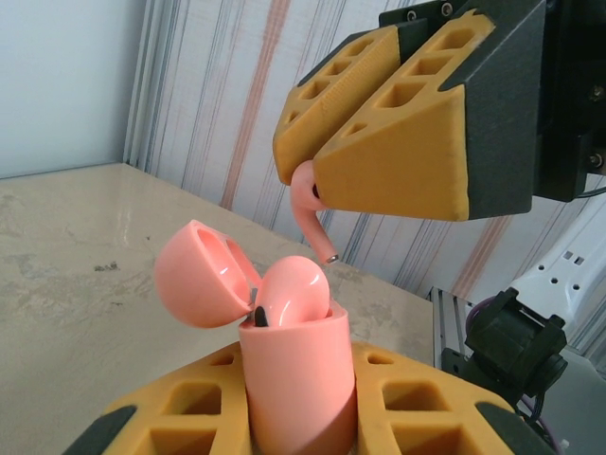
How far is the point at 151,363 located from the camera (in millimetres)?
359

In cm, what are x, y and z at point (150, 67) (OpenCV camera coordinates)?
(-32.3, -34.1, 79.4)

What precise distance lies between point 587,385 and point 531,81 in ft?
2.30

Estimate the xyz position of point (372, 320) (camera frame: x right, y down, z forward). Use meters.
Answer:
(0.110, 0.144, 0.555)

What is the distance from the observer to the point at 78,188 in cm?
63.7

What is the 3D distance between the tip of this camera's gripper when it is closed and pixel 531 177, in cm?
8.3

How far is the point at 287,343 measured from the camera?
6.3 centimetres

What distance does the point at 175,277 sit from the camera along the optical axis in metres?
0.08

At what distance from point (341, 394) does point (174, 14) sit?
2.867 ft

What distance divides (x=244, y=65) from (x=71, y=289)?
0.54 metres

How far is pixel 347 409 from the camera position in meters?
0.07

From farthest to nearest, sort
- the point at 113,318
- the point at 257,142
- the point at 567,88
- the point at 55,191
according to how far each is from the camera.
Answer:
1. the point at 257,142
2. the point at 55,191
3. the point at 113,318
4. the point at 567,88

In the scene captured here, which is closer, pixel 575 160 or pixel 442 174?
pixel 442 174

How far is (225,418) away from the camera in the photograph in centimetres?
6.3

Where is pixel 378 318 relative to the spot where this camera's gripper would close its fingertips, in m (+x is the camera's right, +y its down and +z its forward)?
(0.121, 0.108, 0.474)

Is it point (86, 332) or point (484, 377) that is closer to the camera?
point (86, 332)

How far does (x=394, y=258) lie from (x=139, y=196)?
50.7 cm

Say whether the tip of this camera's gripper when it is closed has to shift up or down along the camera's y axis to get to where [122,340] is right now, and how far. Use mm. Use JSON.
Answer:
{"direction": "down", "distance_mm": 83}

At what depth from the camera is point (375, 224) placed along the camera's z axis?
29.11 inches

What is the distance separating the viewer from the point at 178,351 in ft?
1.26

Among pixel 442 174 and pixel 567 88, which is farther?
pixel 567 88

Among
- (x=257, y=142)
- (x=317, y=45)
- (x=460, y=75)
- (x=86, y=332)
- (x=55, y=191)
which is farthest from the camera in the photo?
(x=257, y=142)

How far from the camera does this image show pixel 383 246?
74.5 cm

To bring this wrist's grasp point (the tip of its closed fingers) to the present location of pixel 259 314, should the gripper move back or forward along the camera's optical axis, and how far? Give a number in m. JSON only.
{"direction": "back", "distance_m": 0.026}

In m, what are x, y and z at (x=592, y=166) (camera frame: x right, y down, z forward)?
(0.096, -0.019, 0.119)

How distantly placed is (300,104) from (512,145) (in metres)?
0.06

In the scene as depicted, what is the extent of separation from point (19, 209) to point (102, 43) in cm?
40.9
